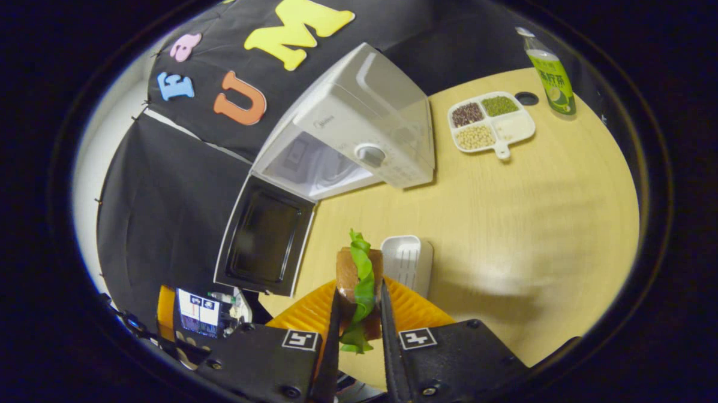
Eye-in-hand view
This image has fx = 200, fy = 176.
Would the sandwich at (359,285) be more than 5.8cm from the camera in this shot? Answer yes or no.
yes
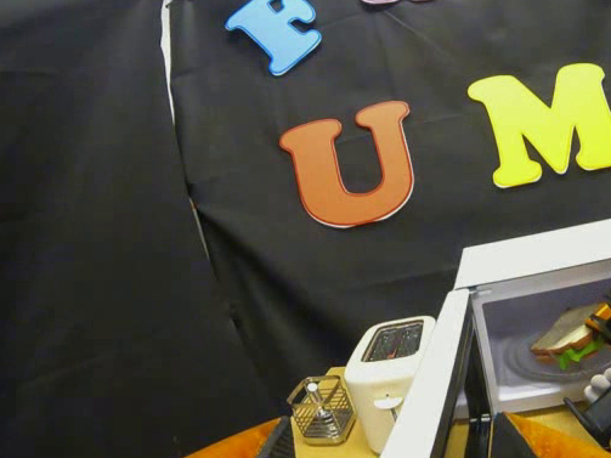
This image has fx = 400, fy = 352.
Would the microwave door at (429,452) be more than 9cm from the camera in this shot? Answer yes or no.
yes
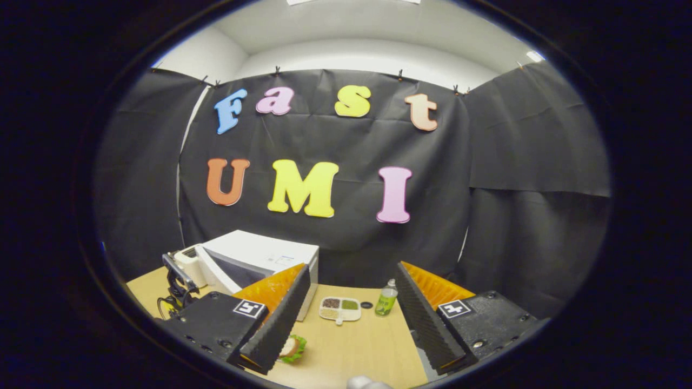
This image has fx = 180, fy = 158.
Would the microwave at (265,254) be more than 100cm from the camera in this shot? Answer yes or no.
no
